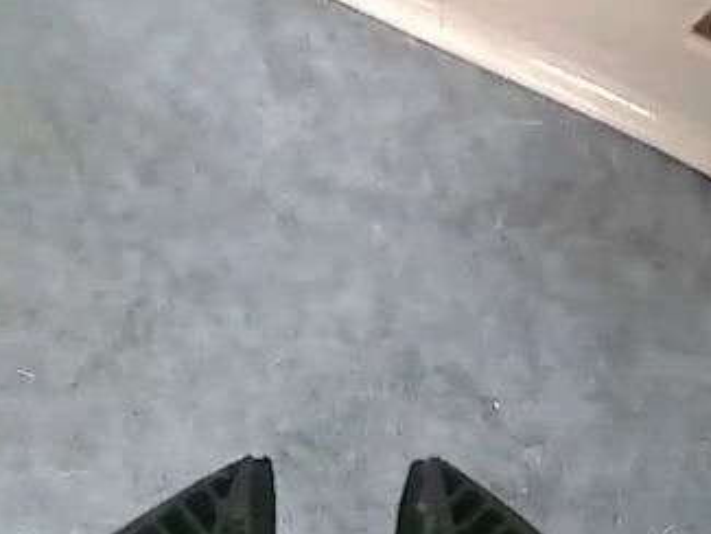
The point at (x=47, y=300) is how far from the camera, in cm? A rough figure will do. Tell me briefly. The depth of the point at (x=47, y=300) is 21 centimetres.
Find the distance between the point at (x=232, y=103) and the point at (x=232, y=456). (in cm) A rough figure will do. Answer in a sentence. The real-world distance between the point at (x=232, y=103) and the point at (x=232, y=456) is approximately 7 centimetres.
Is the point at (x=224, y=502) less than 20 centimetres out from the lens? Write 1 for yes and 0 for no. 1
